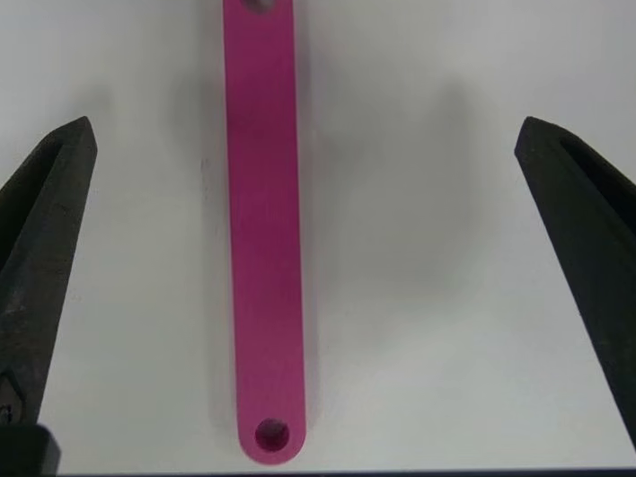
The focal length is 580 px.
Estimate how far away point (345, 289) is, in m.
0.158
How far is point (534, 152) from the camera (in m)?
0.118
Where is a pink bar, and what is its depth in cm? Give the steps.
Location: (261, 212)
Endpoints: (229, 214), (299, 212)
Apparent span = √((299 − 229)² + (214 − 212)²) = 70 px
Physical span ≈ 1.8 cm
Depth = focal length × physical span ÷ apparent span = 580 × 1.8 ÷ 70 = 14.9 cm
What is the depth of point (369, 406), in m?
0.160
